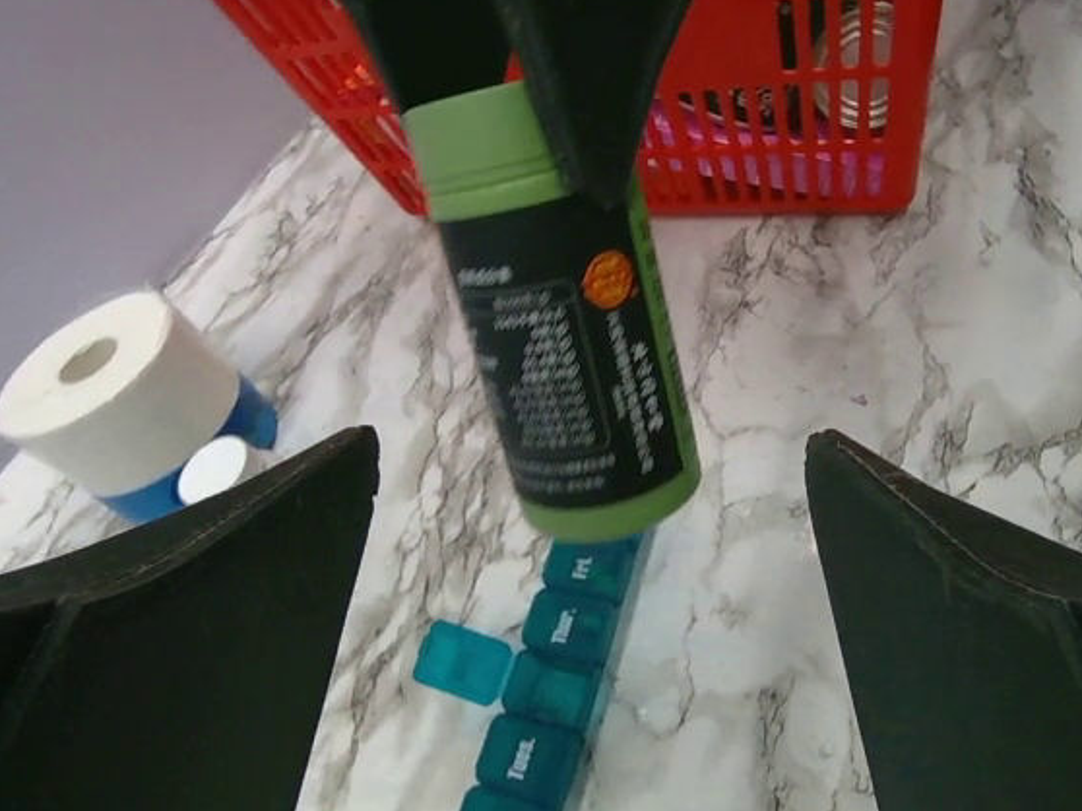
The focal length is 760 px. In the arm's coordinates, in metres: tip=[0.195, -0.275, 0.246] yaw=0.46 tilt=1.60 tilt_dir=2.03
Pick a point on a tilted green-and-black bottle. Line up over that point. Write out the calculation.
Tilted green-and-black bottle: at (569, 367)
Spot straight below the gripper: (771, 749)
Offset right in the picture ≈ -0.006 m
Offset up in the picture ≈ 0.025 m
Picture right, in the arm's axes = (cos(yaw), sin(yaw)) = (cos(0.46), sin(0.46)) = (0.896, 0.444)
Picture up, in the arm's axes = (-sin(yaw), cos(yaw)) = (-0.444, 0.896)
Move = offset right × picture right + offset up × picture up = -0.006 × (0.896, 0.444) + 0.025 × (-0.444, 0.896) = (-0.016, 0.020) m
Goal = tip + move = (0.195, -0.275) + (-0.016, 0.020) = (0.179, -0.255) m
Length of the move = √((-0.016)² + 0.020²) = 0.026 m
Lined up before moving (within 0.02 m)? 0.026 ≥ 0.02, so no
